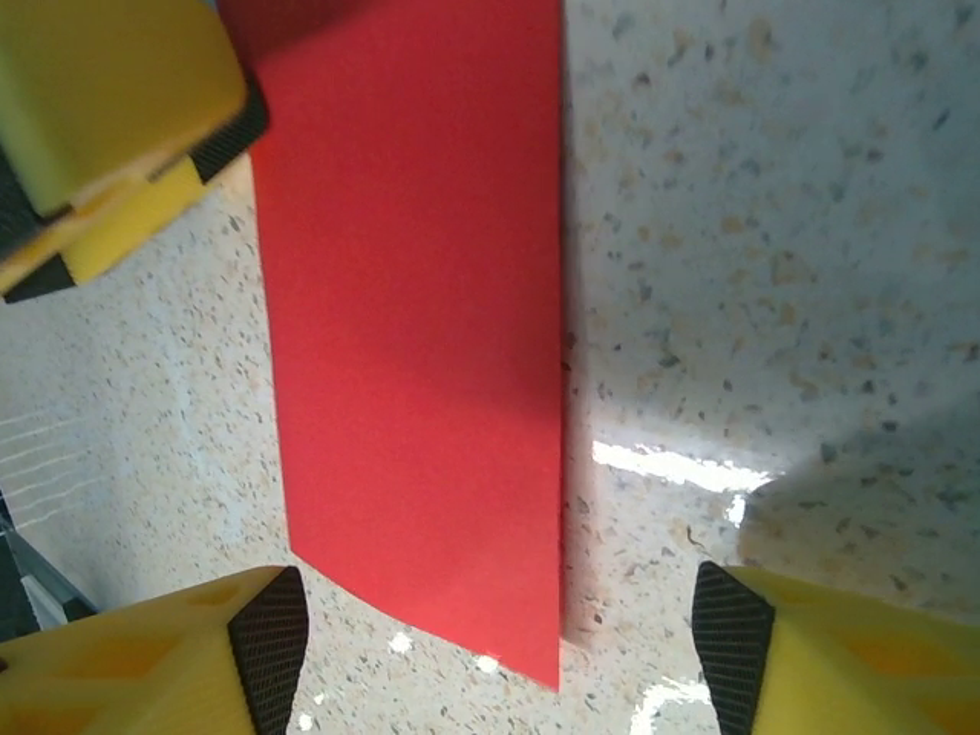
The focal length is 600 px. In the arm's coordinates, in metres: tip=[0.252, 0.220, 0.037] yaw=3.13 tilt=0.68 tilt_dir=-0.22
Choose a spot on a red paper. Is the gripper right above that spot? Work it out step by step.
Red paper: at (409, 184)
Spot straight below the gripper: (597, 513)
Gap right in the picture ≈ -0.044 m
Gap up in the picture ≈ 0.060 m
Picture right, in the arm's axes = (cos(yaw), sin(yaw)) = (cos(3.13), sin(3.13)) = (-1.000, 0.012)
Picture up, in the arm's axes = (-sin(yaw), cos(yaw)) = (-0.012, -1.000)
Move = gap right × picture right + gap up × picture up = -0.044 × (-1.000, 0.012) + 0.060 × (-0.012, -1.000) = (0.043, -0.061) m
Target = tip + move = (0.252, 0.220) + (0.043, -0.061) = (0.295, 0.159) m
Length of the move = √(0.043² + (-0.061)²) = 0.075 m
Lined up (within 0.02 m)? 0.075 ≥ 0.02, so no
